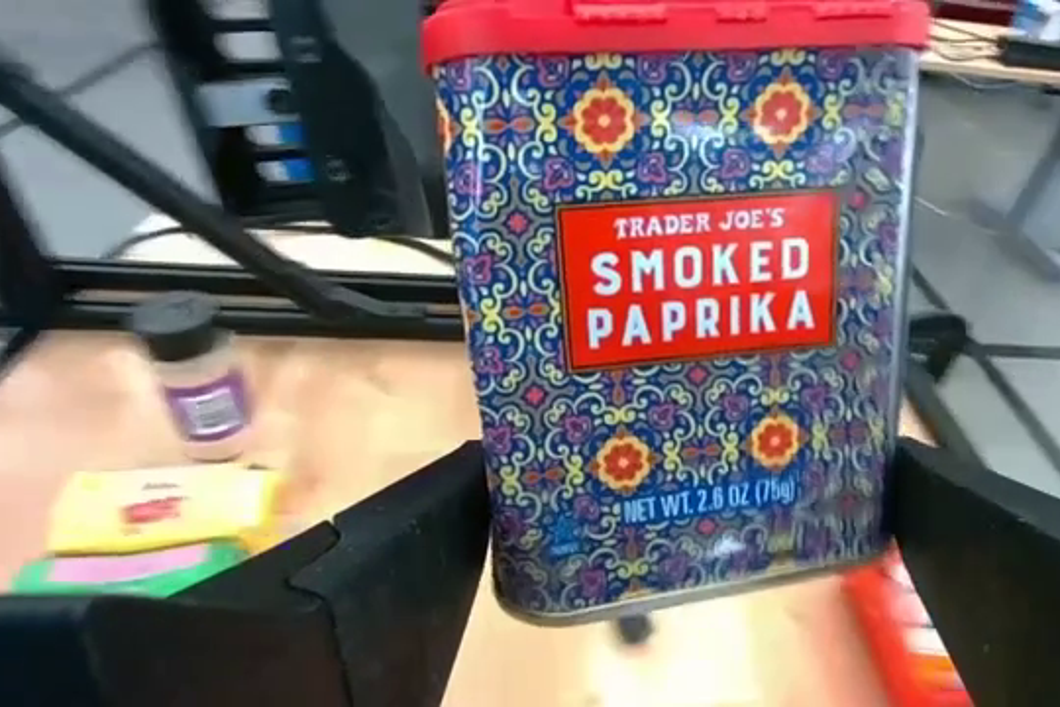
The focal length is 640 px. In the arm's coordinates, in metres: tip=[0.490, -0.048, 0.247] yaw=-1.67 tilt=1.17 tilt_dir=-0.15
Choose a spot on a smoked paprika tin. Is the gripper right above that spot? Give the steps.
Smoked paprika tin: at (680, 130)
Going straight down, the gripper lands at: (684, 464)
Offset right in the picture ~ -0.011 m
Offset up in the picture ~ 0.012 m
Picture right, in the arm's axes = (cos(yaw), sin(yaw)) = (cos(-1.67), sin(-1.67)) = (-0.099, -0.995)
Picture up, in the arm's axes = (-sin(yaw), cos(yaw)) = (0.995, -0.099)
Move = offset right * picture right + offset up * picture up = -0.011 * (-0.099, -0.995) + 0.012 * (0.995, -0.099) = (0.013, 0.010) m
New position = tip + move = (0.490, -0.048) + (0.013, 0.010) = (0.503, -0.038) m
Length of the move = sqrt(0.013**2 + 0.010**2) = 0.016 m
Lined up (within 0.02 m)? 0.016 < 0.02, so yes
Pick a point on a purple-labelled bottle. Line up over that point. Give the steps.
Purple-labelled bottle: at (191, 350)
Going straight down, the gripper lands at: (684, 464)
Offset right in the picture ~ -0.179 m
Offset up in the picture ~ 0.126 m
Picture right, in the arm's axes = (cos(yaw), sin(yaw)) = (cos(-1.67), sin(-1.67)) = (-0.099, -0.995)
Picture up, in the arm's axes = (-sin(yaw), cos(yaw)) = (0.995, -0.099)
Move = offset right * picture right + offset up * picture up = -0.179 * (-0.099, -0.995) + 0.126 * (0.995, -0.099) = (0.143, 0.166) m
New position = tip + move = (0.490, -0.048) + (0.143, 0.166) = (0.633, 0.118) m
Length of the move = sqrt(0.143**2 + 0.166**2) = 0.219 m
Lined up before moving (within 0.02 m)? 0.219 >= 0.02, so no
